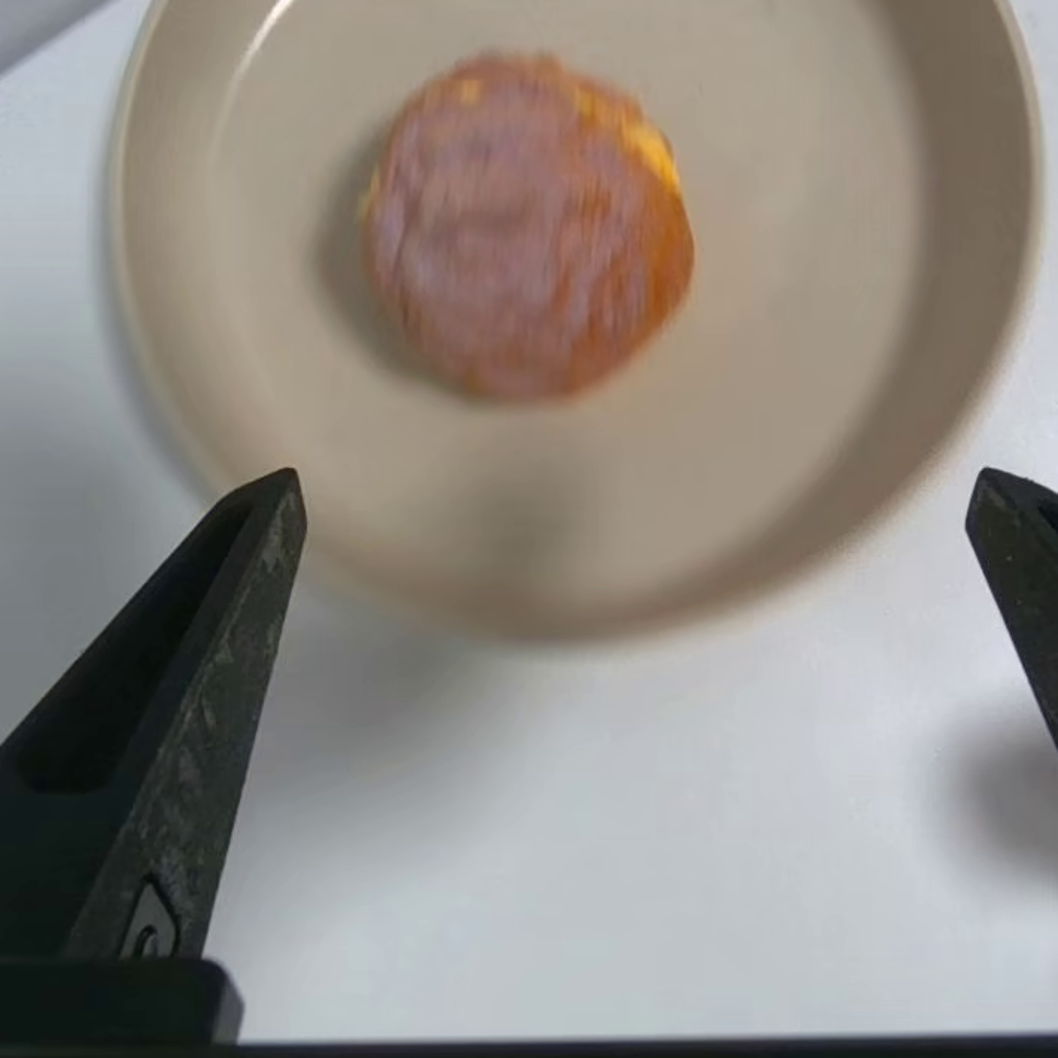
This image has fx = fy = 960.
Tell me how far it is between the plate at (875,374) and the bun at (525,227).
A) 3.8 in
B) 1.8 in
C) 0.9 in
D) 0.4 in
A) 3.8 in
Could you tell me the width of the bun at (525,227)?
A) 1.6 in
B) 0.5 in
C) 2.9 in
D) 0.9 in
C) 2.9 in
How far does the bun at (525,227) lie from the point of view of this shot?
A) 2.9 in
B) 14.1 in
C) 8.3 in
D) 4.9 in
C) 8.3 in
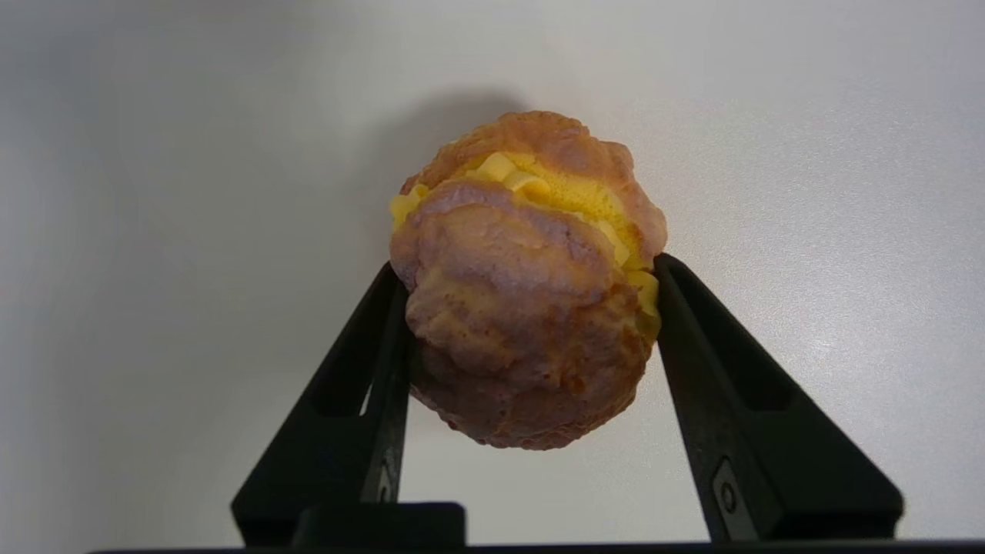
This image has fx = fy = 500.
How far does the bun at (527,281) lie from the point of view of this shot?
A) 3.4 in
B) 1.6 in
A) 3.4 in
